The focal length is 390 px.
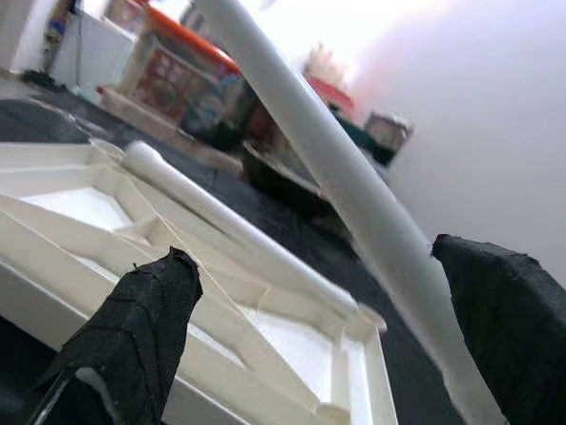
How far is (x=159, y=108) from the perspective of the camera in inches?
50.92

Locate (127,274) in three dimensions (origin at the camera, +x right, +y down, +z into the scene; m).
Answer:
(-0.033, 0.013, 0.083)

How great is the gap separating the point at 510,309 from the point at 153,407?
0.236ft

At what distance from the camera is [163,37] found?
122.3 centimetres

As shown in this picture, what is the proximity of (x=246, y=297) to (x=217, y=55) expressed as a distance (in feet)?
3.33

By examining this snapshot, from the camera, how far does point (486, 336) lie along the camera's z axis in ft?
0.26

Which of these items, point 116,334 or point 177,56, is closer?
point 116,334

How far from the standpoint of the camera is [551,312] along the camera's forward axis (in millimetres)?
63

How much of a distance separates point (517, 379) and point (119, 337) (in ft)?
0.24

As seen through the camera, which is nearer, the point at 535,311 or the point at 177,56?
the point at 535,311

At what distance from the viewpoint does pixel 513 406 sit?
0.235 feet

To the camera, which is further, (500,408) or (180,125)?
(180,125)

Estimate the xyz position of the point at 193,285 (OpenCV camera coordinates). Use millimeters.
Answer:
(-24, 19, 103)

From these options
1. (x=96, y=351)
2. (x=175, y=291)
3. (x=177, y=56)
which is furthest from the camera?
(x=177, y=56)

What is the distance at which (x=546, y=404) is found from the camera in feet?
0.21

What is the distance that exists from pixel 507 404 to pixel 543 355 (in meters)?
0.02

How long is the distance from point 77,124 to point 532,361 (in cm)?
85.0

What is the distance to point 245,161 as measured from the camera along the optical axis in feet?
3.69

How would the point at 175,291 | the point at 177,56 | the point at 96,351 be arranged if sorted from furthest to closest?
the point at 177,56 → the point at 175,291 → the point at 96,351

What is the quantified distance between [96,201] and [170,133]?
838 mm

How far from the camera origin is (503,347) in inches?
2.94

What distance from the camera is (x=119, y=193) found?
0.54 meters

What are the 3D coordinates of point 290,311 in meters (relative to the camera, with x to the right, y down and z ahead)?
(0.010, 0.127, 0.490)
